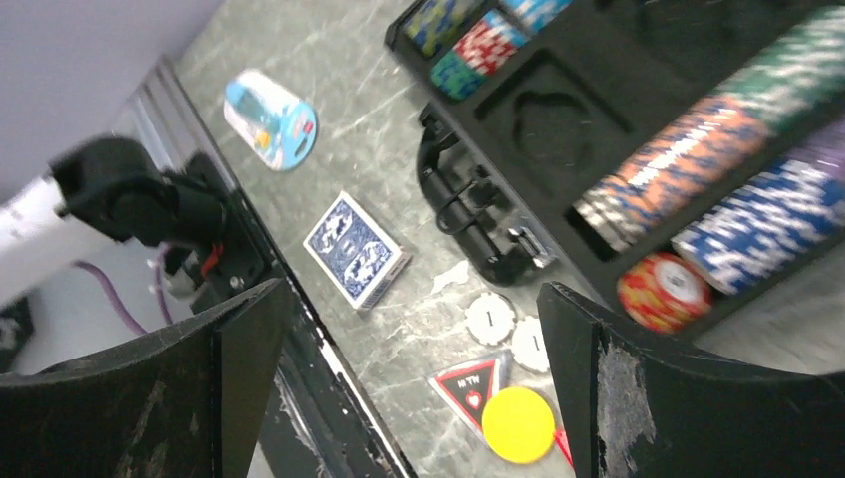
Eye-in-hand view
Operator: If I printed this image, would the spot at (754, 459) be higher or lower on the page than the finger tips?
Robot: lower
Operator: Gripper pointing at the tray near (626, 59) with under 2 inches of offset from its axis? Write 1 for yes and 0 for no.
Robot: 0
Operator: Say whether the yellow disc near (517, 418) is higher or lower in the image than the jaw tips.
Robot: lower
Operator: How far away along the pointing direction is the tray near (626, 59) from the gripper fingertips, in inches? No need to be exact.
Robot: approx. 7 inches
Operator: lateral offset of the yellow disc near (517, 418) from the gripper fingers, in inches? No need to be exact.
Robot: right: 3 inches
